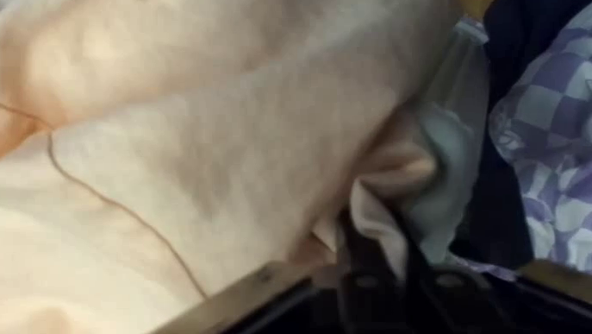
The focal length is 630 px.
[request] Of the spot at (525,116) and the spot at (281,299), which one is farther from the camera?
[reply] the spot at (525,116)
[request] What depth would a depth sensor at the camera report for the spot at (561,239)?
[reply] 0.219 metres
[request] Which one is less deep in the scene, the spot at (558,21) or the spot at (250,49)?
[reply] the spot at (250,49)
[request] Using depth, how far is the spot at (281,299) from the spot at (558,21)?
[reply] 0.200 metres
